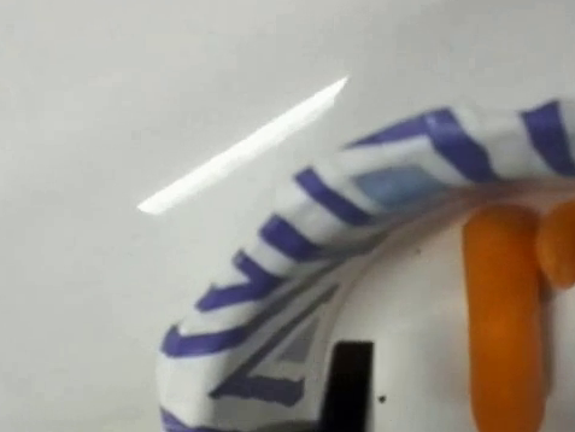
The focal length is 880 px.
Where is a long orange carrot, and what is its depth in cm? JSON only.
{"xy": [502, 226], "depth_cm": 16.5}
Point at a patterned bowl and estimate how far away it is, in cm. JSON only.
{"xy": [329, 254], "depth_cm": 14.8}
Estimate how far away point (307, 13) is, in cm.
15.8
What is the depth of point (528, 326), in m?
0.17
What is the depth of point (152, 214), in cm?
18.2
